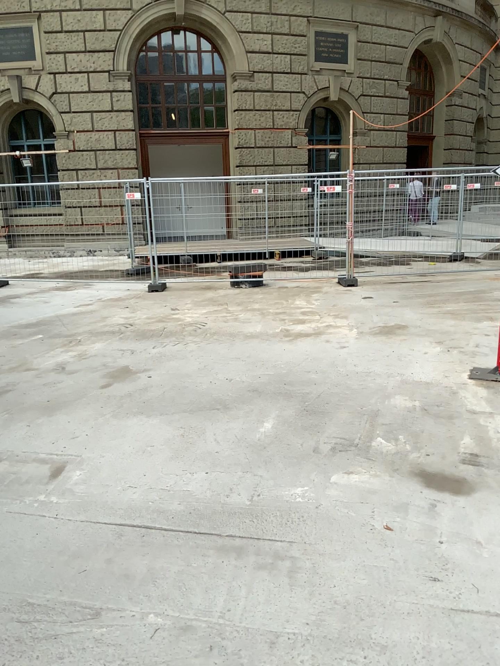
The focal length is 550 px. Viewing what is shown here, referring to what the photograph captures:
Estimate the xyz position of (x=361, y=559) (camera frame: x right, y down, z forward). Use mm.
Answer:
(449, 926, 2238)

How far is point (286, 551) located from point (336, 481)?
666mm

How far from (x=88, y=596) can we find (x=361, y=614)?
101 cm

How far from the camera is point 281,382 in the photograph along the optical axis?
14.9 ft

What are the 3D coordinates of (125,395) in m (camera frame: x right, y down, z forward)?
(-0.98, 0.50, 4.28)

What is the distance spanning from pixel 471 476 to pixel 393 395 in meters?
1.28

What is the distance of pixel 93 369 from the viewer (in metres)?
4.91

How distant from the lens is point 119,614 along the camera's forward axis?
6.46 ft

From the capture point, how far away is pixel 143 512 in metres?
2.61

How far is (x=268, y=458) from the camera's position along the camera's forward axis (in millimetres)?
3172

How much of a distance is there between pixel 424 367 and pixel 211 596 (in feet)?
11.0

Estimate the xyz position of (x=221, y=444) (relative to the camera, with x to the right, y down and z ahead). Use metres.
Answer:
(-0.18, 0.69, 3.36)

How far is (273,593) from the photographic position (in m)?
2.06

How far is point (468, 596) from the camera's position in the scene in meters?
2.03

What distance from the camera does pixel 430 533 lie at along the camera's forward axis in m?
2.42

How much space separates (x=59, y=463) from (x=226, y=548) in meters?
1.29

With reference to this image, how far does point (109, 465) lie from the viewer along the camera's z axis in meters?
3.10
